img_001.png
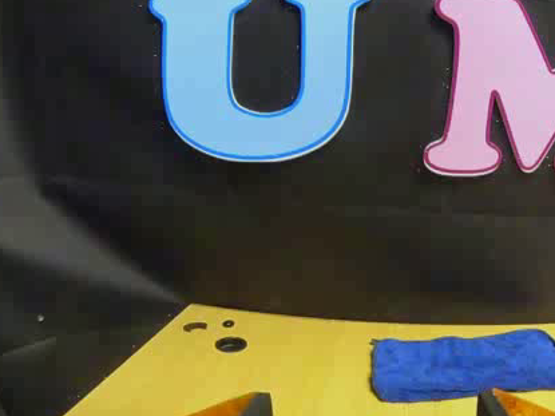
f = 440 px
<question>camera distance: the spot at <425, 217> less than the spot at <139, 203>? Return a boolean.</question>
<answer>true</answer>
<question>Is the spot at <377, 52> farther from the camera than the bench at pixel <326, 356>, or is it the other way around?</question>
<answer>the bench at pixel <326, 356></answer>
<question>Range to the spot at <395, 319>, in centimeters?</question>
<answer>~72.7 centimeters</answer>
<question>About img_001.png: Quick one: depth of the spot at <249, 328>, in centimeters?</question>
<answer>~77.1 centimeters</answer>
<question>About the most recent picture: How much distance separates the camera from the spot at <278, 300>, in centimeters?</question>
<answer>~76.9 centimeters</answer>
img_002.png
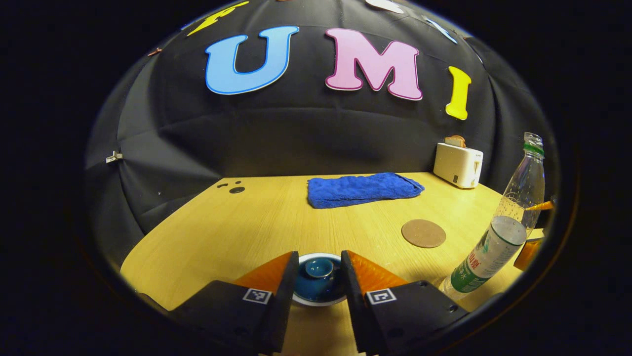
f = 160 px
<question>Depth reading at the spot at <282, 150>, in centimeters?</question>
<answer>~51.9 centimeters</answer>
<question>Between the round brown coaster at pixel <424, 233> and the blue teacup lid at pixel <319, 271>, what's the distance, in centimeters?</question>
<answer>~22.4 centimeters</answer>
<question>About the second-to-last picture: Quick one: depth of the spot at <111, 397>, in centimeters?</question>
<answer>~53.6 centimeters</answer>
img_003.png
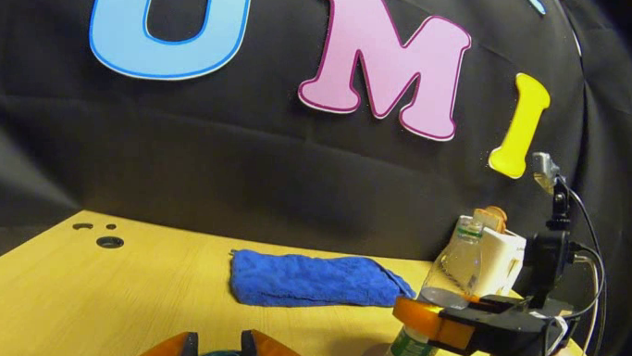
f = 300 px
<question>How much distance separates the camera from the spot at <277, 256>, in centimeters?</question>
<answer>~53.0 centimeters</answer>
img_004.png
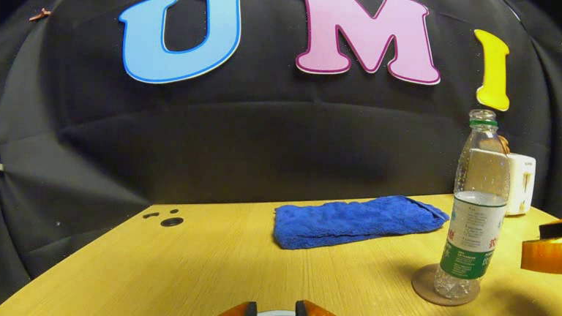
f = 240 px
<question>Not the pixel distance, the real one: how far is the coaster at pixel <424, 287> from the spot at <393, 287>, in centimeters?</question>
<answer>~4.0 centimeters</answer>
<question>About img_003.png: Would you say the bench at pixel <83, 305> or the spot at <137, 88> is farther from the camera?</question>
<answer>the spot at <137, 88></answer>
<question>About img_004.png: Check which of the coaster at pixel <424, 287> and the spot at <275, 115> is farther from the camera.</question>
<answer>the spot at <275, 115></answer>
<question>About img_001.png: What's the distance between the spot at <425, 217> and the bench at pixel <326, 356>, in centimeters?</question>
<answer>~30.7 centimeters</answer>
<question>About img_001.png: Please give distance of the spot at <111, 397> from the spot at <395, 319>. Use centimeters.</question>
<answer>~50.9 centimeters</answer>
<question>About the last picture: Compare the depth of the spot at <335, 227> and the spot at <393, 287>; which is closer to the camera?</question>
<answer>the spot at <393, 287></answer>
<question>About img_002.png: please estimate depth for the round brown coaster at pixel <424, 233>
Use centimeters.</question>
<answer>~22.6 centimeters</answer>
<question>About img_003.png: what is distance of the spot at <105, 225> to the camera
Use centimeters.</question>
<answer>~50.0 centimeters</answer>
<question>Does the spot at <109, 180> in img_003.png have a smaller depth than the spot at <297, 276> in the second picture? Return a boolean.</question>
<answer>false</answer>
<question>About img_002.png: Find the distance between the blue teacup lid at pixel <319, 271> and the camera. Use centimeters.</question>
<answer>~12.5 centimeters</answer>
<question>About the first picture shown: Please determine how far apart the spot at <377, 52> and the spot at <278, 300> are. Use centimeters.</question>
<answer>~51.2 centimeters</answer>
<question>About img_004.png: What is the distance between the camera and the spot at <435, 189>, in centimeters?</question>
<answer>~54.4 centimeters</answer>
